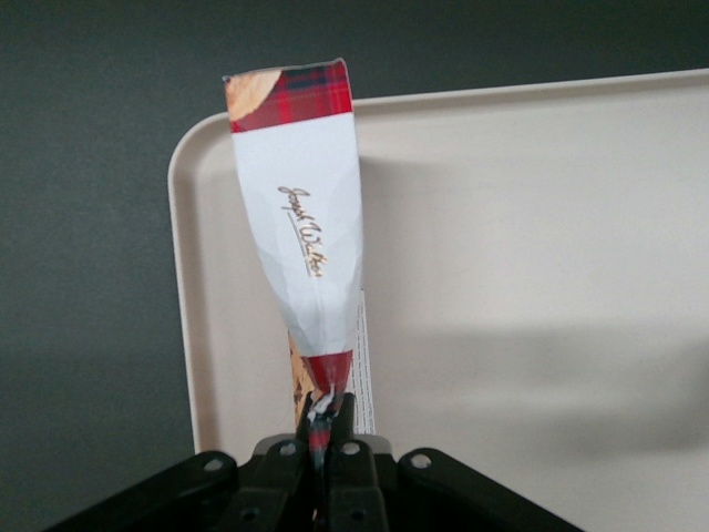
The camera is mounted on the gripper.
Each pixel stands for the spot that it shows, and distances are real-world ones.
how far point 369,28 from point 565,113
4.5 inches
Tell me which of the box @ 305,233 and the tray @ 533,254 is more distant from the lens.
the tray
What distance is there between the tray @ 533,254 and the box @ 305,233?
5.9 inches
distance from camera to point 170,482?
4.0 inches
Give me the range from the camera to point 572,473.
8.9 inches
Would point 115,356 be more than 4 inches from the camera in this shot? Yes or no?
yes
How far back from the lens is point 565,113?
9.0 inches
Estimate the camera's range to point 105,242.
8.9 inches
